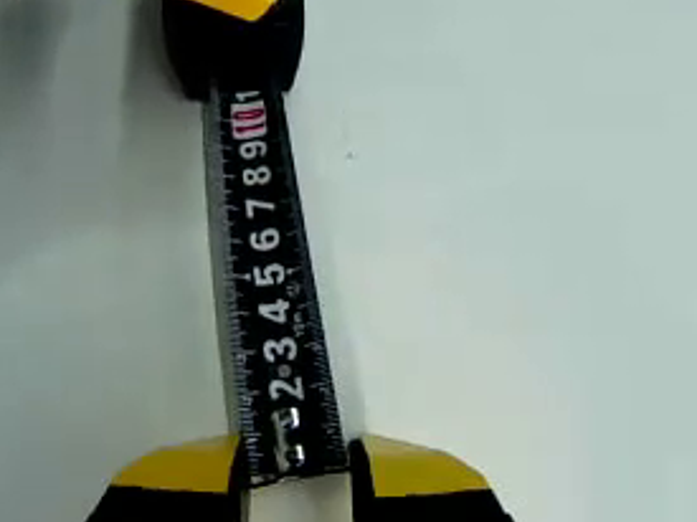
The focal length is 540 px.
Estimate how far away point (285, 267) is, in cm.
13.6
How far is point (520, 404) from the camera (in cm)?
12.7
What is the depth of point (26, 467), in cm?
12.2
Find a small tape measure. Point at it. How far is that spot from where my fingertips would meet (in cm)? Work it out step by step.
Where the fingertips would meet: pixel (300, 433), depth ≈ 12.5 cm
Small tape measure: pixel (282, 394), depth ≈ 11.9 cm
Forward = object depth − fingertip depth = 11.9 − 12.5 = -0.6 cm
Right of the fingertips ≈ -0.4 cm
Down from the fingertips ≈ -1.4 cm
Total distance = √(forward² + right² + down²) = √((-0.6)² + (-0.4)² + (-1.4)²) = 1.6 cm
